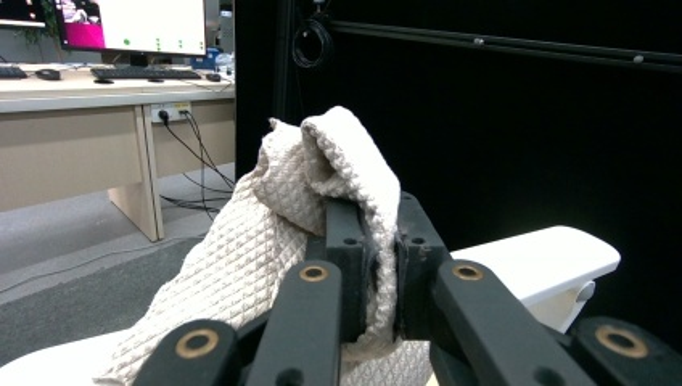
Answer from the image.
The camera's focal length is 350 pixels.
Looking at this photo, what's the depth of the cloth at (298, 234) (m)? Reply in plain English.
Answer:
The cloth at (298, 234) appears at a camera distance of 0.134m.
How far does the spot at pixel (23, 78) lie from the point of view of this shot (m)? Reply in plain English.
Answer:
Relative to the camera, the spot at pixel (23, 78) sits at a depth of 1.279m.
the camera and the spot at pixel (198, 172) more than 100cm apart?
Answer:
Yes
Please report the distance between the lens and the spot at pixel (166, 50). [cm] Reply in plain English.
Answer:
Measured from the camera, the spot at pixel (166, 50) is 172.2cm away.
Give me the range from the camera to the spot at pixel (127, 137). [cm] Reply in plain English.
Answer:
From where the picture was taken, the spot at pixel (127, 137) is about 144.0cm away.
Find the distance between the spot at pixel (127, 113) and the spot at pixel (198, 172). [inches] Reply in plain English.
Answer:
The straight-line distance between the spot at pixel (127, 113) and the spot at pixel (198, 172) is 35.4in.
